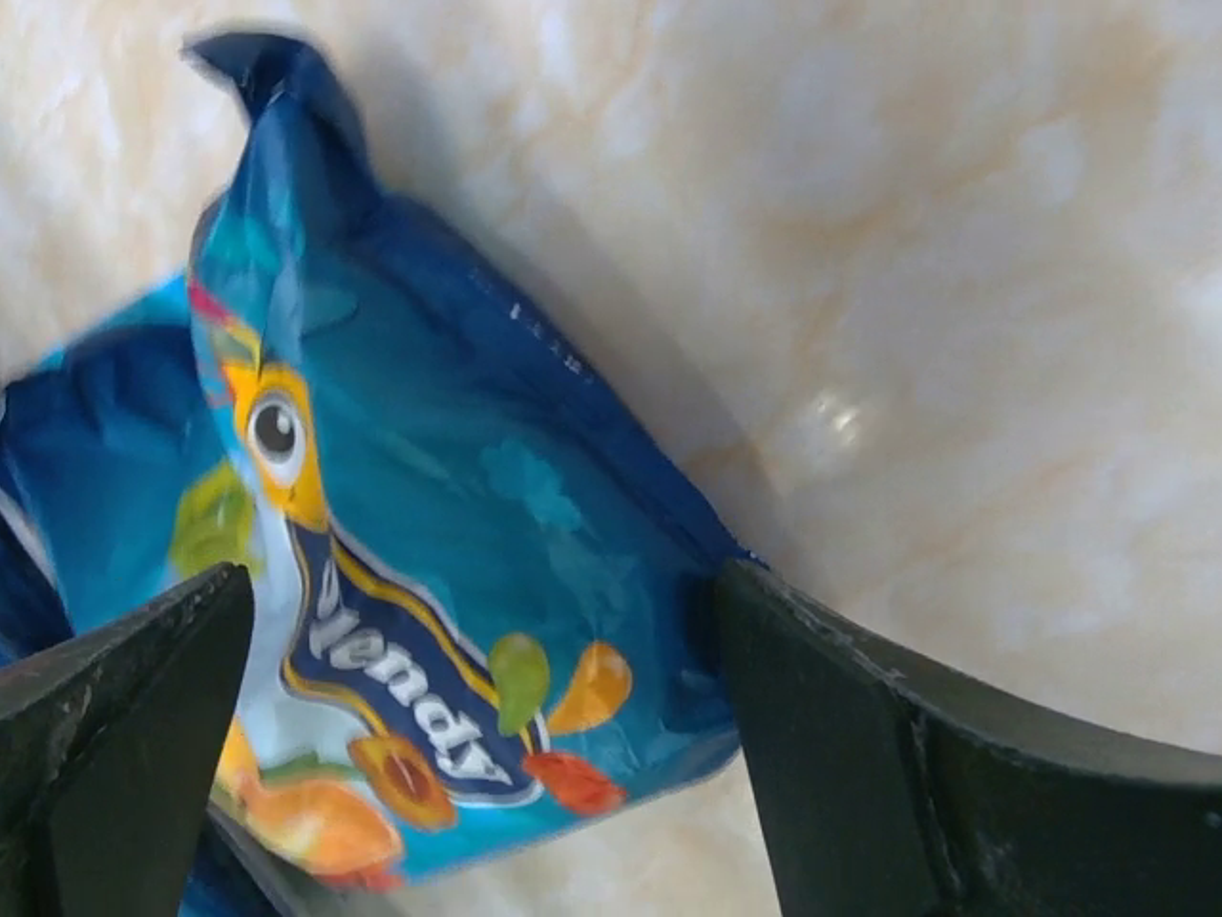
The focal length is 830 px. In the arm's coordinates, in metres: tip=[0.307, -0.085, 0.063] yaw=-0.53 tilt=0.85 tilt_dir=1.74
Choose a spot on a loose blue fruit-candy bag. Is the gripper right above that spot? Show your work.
Loose blue fruit-candy bag: at (459, 537)
Going straight down, the gripper lands at: (482, 578)
Gap right in the picture ≈ -0.002 m
Gap up in the picture ≈ 0.009 m
Picture right, in the arm's axes = (cos(yaw), sin(yaw)) = (cos(-0.53), sin(-0.53)) = (0.863, -0.506)
Picture up, in the arm's axes = (-sin(yaw), cos(yaw)) = (0.506, 0.863)
Move = gap right · picture right + gap up · picture up = -0.002 · (0.863, -0.506) + 0.009 · (0.506, 0.863) = (0.003, 0.009) m
Target = tip + move = (0.307, -0.085) + (0.003, 0.009) = (0.310, -0.076) m
Distance to move = √(0.003² + 0.009²) = 0.009 m
Lined up (within 0.02 m)? 0.009 < 0.02, so yes
